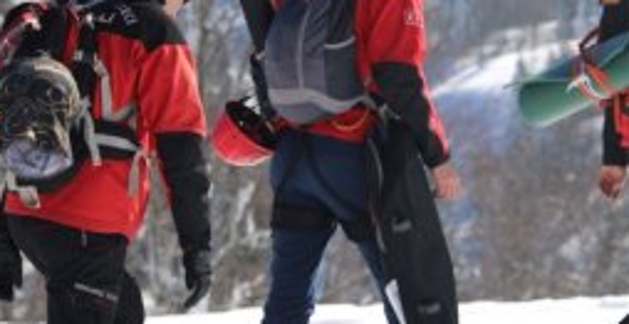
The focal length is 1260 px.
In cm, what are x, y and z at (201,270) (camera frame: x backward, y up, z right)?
(-399, -34, -34)

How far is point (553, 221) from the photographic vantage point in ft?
143

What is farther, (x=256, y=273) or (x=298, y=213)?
(x=256, y=273)

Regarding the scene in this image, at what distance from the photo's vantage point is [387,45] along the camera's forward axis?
4.07 meters

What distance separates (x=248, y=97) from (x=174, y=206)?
801 millimetres

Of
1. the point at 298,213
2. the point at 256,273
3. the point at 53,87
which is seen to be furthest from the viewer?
the point at 256,273

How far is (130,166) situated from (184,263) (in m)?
0.35

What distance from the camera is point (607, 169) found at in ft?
16.6

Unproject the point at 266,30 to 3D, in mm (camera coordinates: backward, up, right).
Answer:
(-4454, 459, -167)

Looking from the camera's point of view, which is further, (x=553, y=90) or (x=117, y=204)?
(x=553, y=90)

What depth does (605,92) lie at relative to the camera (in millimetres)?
4451

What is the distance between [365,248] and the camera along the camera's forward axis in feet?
14.4

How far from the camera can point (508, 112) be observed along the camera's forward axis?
63.3 metres

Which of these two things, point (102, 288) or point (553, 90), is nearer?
point (102, 288)

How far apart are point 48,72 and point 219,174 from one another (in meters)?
14.6

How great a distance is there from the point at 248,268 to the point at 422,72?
15912mm

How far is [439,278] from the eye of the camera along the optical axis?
167 inches

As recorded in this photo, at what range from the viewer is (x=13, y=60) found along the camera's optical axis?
147 inches

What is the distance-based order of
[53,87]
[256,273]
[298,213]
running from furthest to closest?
[256,273], [298,213], [53,87]

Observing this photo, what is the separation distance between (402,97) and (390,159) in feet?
0.84

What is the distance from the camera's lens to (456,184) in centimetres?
426

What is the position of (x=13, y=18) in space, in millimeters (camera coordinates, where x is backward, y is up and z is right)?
(-3958, 436, -903)

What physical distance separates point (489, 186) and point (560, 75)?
39.2 metres
